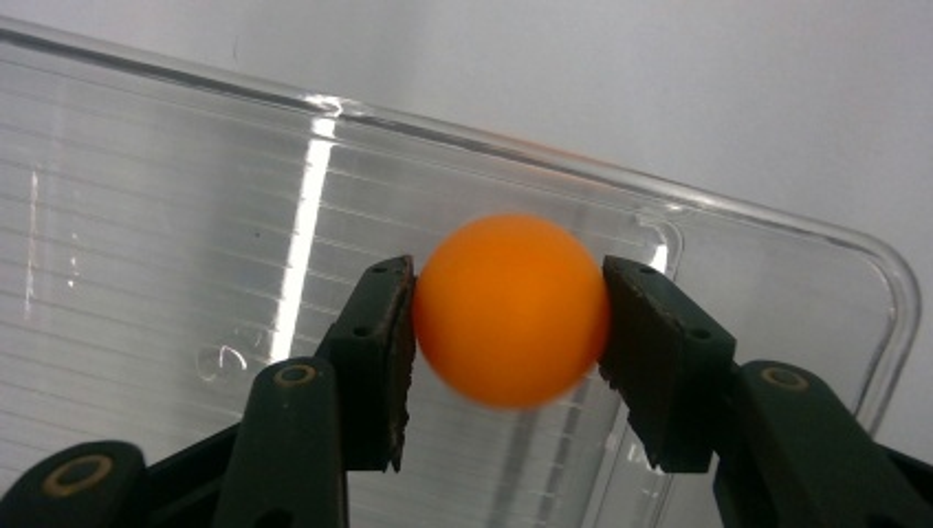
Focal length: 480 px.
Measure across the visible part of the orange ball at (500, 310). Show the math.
Real span: about 3.4 cm
Opposite edges: (414, 310), (608, 310)
Span in the image = 608 - 414 = 194 px
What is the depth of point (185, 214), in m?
0.152
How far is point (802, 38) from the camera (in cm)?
13.1
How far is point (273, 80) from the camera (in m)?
0.143
